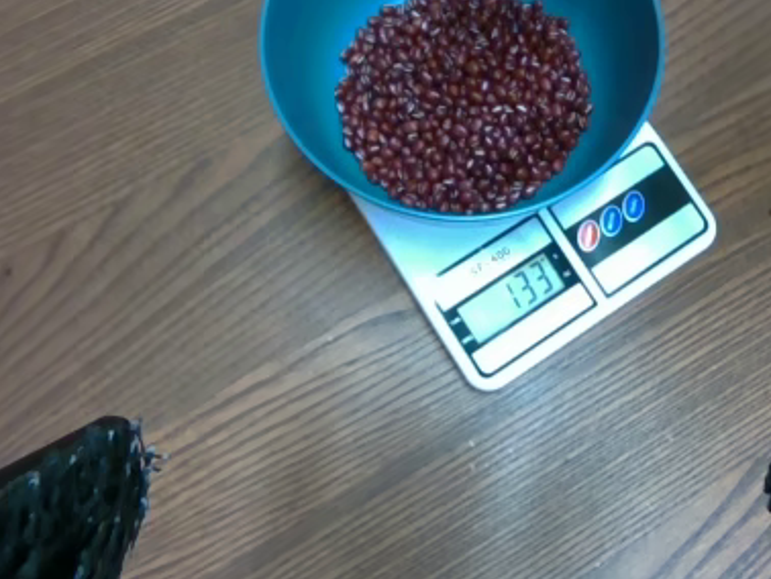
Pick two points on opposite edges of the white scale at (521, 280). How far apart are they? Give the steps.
True span ≈ 15.2 cm
Edges: (416, 300), (663, 146)
Apparent span = √((663 - 416)² + (300 - 146)²) = 291 px
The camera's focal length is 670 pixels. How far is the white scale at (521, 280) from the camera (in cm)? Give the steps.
Depth = focal length × true span / apparent span = 670 × 15.2 / 291 = 35.0 cm
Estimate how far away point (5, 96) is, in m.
0.376
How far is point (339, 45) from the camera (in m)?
0.332
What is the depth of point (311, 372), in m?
0.334
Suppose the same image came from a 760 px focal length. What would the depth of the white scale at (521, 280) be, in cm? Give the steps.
Depth = focal length × true span / apparent span = 760 × 15.2 / 291 = 39.7 cm
